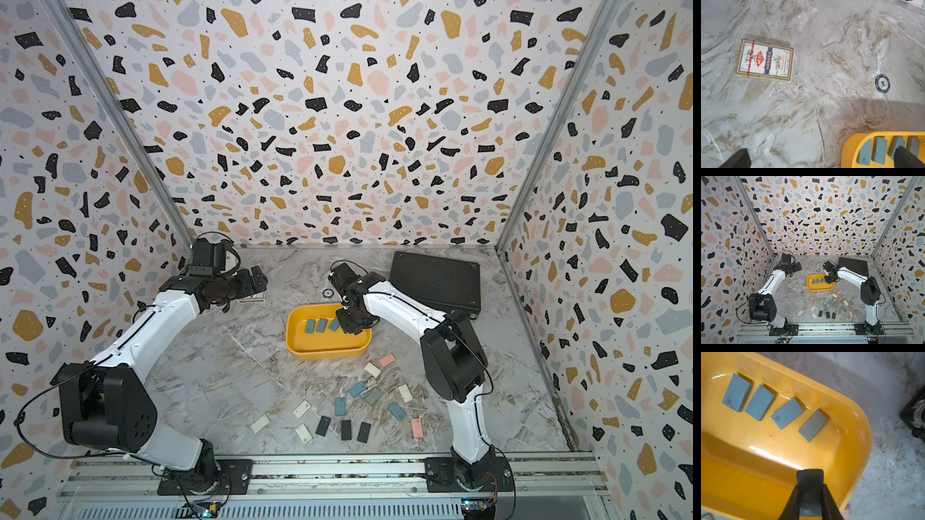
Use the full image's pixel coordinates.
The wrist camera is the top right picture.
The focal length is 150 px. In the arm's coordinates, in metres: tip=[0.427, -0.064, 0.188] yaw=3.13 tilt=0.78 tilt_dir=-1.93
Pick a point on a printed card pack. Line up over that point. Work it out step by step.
Printed card pack: at (765, 60)
Going straight down, the gripper lands at: (790, 128)
Offset right in the image: about -0.050 m
Offset up in the image: about 0.105 m
Image right, in the arm's axes = (cos(yaw), sin(yaw)) = (cos(3.13), sin(3.13)) = (-1.000, 0.012)
Image up, in the arm's axes = (-sin(yaw), cos(yaw)) = (-0.012, -1.000)
Move = offset right * image right + offset up * image up = -0.050 * (-1.000, 0.012) + 0.105 * (-0.012, -1.000) = (0.049, -0.106) m
New position = tip + move = (0.427, -0.064) + (0.049, -0.106) = (0.476, -0.170) m
Distance to move = sqrt(0.049^2 + (-0.106)^2) = 0.117 m
Lined up already (within 0.02 m)? 0.117 >= 0.02, so no
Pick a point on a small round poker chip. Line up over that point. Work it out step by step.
Small round poker chip: at (882, 83)
Going straight down, the gripper lands at: (790, 128)
Offset right in the image: about 0.199 m
Offset up in the image: about 0.084 m
Image right, in the arm's axes = (cos(yaw), sin(yaw)) = (cos(3.13), sin(3.13)) = (-1.000, 0.012)
Image up, in the arm's axes = (-sin(yaw), cos(yaw)) = (-0.012, -1.000)
Move = offset right * image right + offset up * image up = 0.199 * (-1.000, 0.012) + 0.084 * (-0.012, -1.000) = (-0.200, -0.082) m
New position = tip + move = (0.427, -0.064) + (-0.200, -0.082) = (0.227, -0.146) m
Distance to move = sqrt((-0.200)^2 + (-0.082)^2) = 0.216 m
Lined up already (within 0.02 m)? 0.216 >= 0.02, so no
